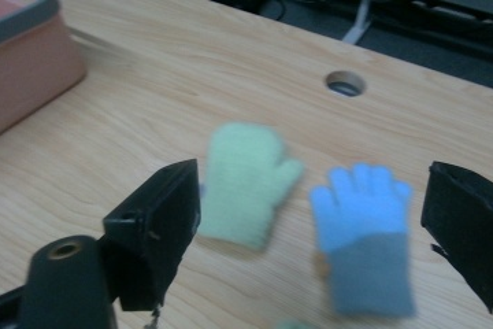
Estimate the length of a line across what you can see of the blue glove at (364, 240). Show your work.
Real size ≈ 7.1 cm
Opposite edges: (316, 243), (408, 239)
Size in the image = √((408 - 316)² + (243 - 239)²) = 92 px
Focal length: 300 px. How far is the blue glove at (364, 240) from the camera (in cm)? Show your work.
Depth = focal length · real size / size in the image = 300 · 7.1 / 92 = 23.2 cm
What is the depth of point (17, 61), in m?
0.267
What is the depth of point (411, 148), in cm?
30.0
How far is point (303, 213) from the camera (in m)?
0.251
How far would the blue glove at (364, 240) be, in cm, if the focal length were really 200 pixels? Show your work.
Depth = focal length · real size / size in the image = 200 · 7.1 / 92 = 15.4 cm
